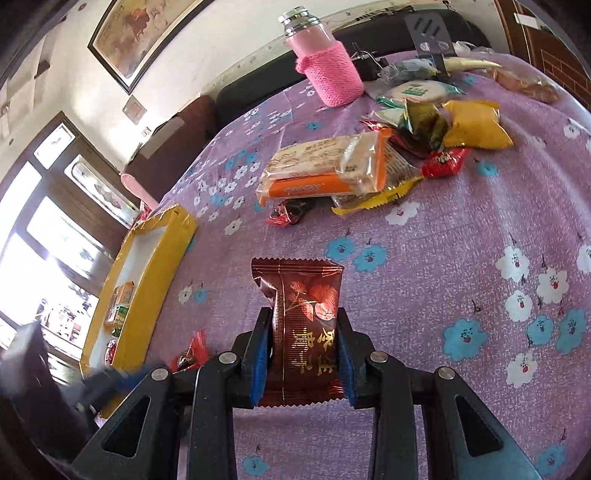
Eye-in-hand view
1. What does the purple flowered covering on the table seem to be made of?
It seems to be made of woven fabric.
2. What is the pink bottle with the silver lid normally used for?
Holding drinks
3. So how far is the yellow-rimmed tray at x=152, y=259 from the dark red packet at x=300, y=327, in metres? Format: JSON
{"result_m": 0.229}
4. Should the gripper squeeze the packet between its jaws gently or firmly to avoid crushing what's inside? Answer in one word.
Gently
